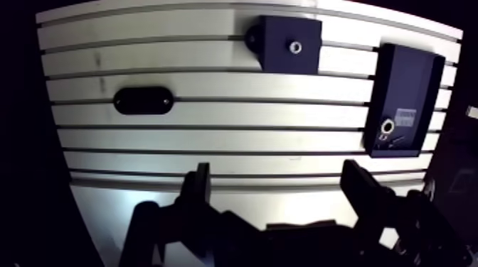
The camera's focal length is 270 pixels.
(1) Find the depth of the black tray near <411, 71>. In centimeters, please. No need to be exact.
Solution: 40 centimeters.
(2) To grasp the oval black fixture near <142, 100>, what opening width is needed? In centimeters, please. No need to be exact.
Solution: 5 centimeters.
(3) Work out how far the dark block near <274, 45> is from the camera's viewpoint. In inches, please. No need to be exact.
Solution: 13 inches.
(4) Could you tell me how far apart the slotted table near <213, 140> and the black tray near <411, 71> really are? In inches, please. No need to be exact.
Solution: 15 inches.
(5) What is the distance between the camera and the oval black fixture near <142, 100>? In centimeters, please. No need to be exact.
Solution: 42 centimeters.
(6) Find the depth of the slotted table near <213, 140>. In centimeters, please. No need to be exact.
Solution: 47 centimeters.
